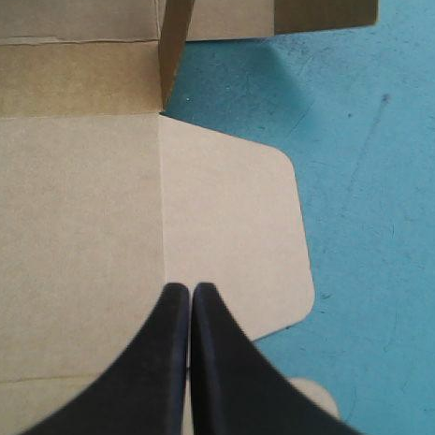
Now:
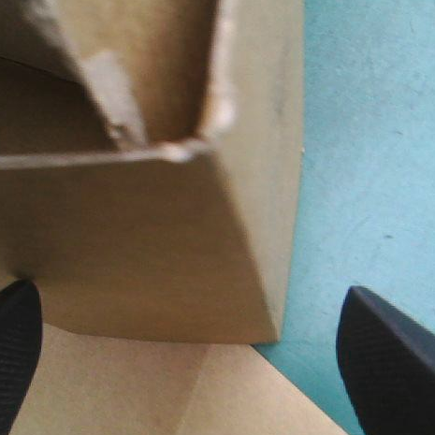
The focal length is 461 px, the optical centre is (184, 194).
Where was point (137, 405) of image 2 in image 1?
[87, 288]
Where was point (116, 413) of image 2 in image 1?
[71, 294]
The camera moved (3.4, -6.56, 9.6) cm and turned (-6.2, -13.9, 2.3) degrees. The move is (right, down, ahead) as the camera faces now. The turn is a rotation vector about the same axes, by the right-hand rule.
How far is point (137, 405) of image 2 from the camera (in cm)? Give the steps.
Same point in image 1: (87, 288)
Lens distortion: small
Corrected for the turn = (87, 288) rotated by (6.2, 13.9, -2.3) degrees = (204, 237)
Parallax in y = 237 - 405 = -168 px
Pixels from centre = 237 - 194 = 43 px
Depth = (focal length * move down - pixels from centre * move ahead) / parallax = (461 * (-6.56) - 43 * 9.6) / (-168) = (-3024.16 - 412.8) / (-168) = -3436.96 / (-168) = 20.5 cm
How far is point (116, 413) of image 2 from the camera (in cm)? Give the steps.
Same point in image 1: (71, 294)
Lens distortion: small
Corrected for the turn = (71, 294) rotated by (6.2, 13.9, -2.3) degrees = (189, 243)
Parallax in y = 243 - 413 = -170 px
Pixels from centre = 243 - 194 = 49 px
Depth = (focal length * move down - pixels from centre * move ahead) / parallax = (461 * (-6.56) - 49 * 9.6) / (-170) = (-3024.16 - 470.4) / (-170) = -3494.56 / (-170) = 20.6 cm
